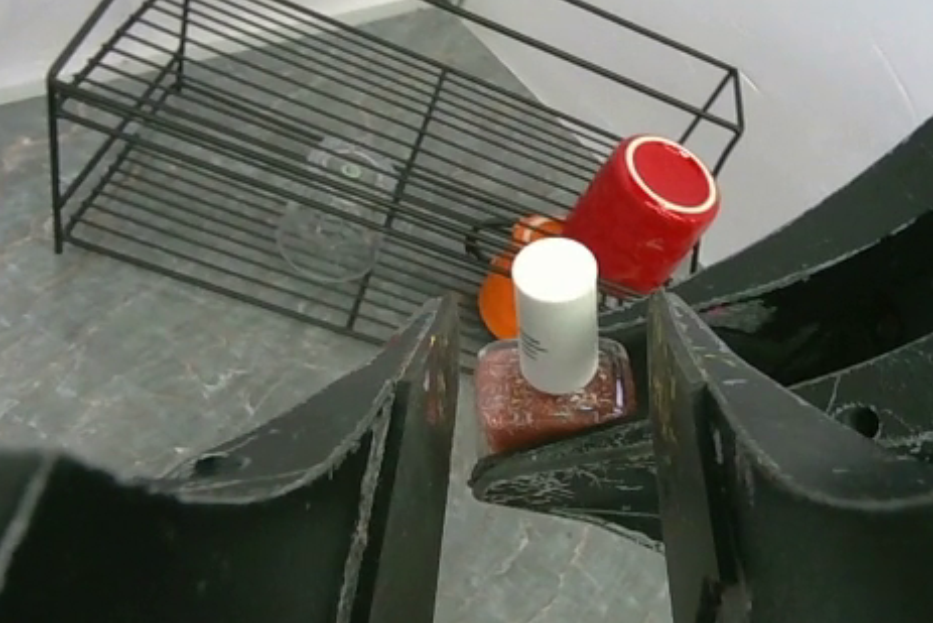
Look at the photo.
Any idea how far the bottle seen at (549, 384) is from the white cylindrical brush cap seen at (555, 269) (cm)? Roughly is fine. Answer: 3 centimetres
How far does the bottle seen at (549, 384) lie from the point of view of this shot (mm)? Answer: 160 millimetres
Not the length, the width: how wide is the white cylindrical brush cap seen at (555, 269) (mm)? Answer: 14 millimetres
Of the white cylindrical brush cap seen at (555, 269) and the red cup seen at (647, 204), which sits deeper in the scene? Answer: the red cup
